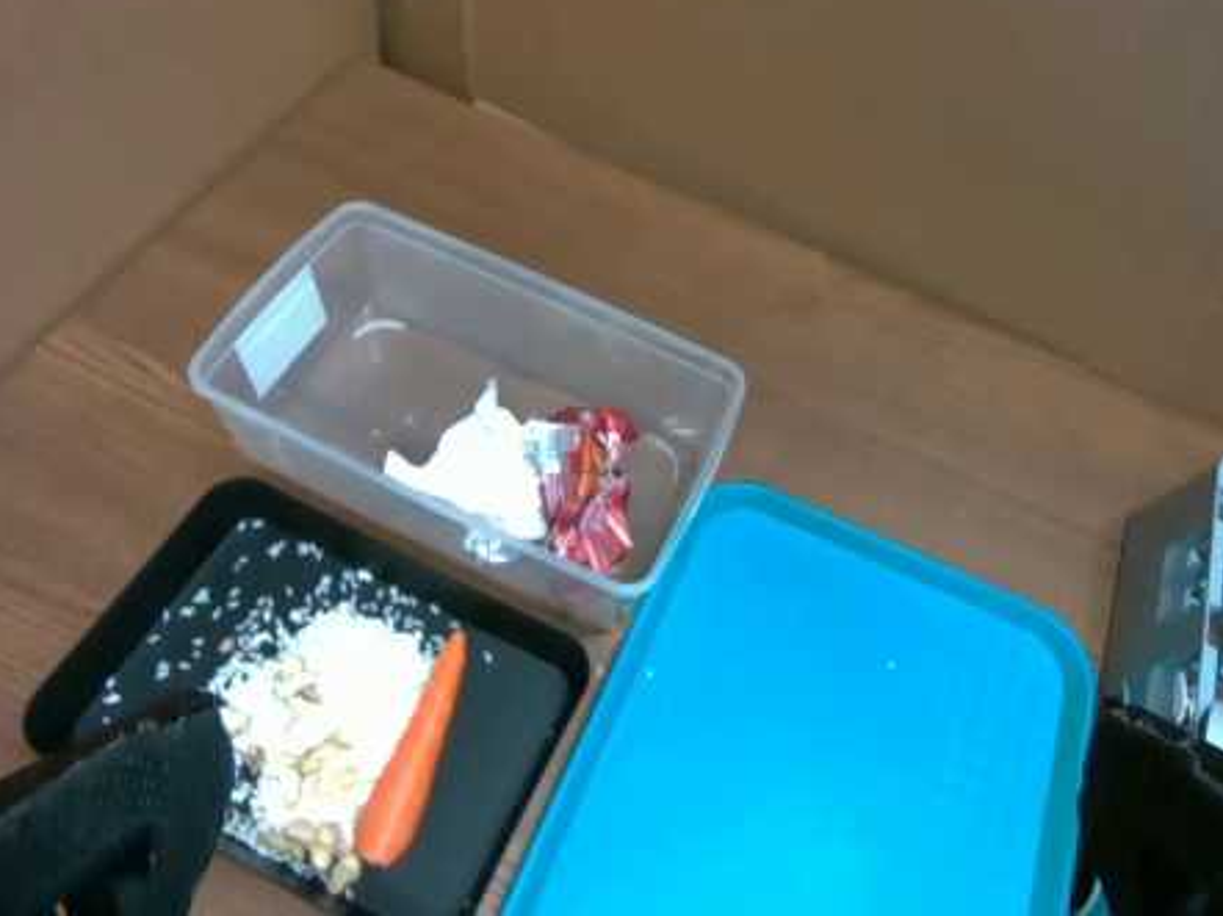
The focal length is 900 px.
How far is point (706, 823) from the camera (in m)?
0.540
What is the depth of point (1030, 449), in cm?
73.4
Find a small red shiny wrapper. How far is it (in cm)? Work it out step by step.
Pixel: (585, 485)
Edges: (544, 486), (630, 491)
Size in the image = sqrt((630 - 544)**2 + (491 - 486)**2) = 86 px
Real size ~ 5.8 cm
Depth = focal length * real size / size in the image = 900 * 5.8 / 86 = 60.7 cm
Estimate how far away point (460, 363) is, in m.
0.692
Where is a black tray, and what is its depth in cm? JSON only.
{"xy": [529, 679], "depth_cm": 56.9}
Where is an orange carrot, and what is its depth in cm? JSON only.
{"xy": [388, 820], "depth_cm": 50.1}
